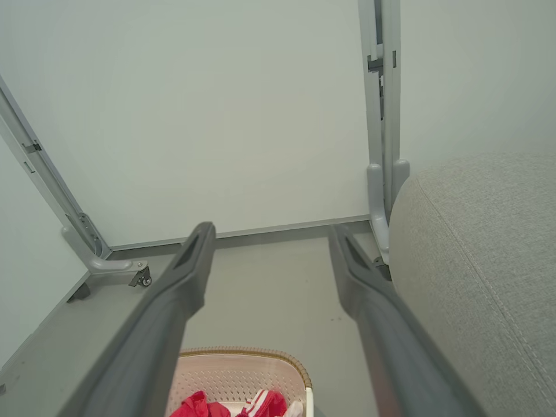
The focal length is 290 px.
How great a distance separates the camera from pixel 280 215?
34.53 inches

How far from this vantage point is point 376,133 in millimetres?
730

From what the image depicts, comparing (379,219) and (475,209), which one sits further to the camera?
(379,219)

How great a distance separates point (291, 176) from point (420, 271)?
1.559ft

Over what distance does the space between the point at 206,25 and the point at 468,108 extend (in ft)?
2.085

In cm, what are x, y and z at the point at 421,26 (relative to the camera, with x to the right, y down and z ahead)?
(30.2, -38.5, 60.4)

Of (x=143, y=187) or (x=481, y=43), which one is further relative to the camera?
(x=143, y=187)

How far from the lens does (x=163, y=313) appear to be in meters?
0.071

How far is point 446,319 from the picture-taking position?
0.316 m

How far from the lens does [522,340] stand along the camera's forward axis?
23.7 centimetres

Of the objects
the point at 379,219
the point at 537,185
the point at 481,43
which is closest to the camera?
the point at 537,185

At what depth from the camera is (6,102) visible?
2.406ft

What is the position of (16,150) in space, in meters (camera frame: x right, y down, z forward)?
(-0.712, -0.159, 0.710)

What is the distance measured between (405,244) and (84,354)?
83.5 centimetres

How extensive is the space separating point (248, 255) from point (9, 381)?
74.1cm

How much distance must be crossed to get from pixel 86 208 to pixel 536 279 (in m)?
1.118

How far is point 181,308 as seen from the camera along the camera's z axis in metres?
0.079

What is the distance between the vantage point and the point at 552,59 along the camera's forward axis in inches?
23.99

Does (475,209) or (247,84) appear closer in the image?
(475,209)

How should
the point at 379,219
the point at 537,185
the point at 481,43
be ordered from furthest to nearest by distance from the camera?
the point at 379,219, the point at 481,43, the point at 537,185

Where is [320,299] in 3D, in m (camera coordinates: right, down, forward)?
(0.105, 0.229, 0.717)

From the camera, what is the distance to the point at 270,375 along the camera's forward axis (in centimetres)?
48.1

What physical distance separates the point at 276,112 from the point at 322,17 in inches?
8.88
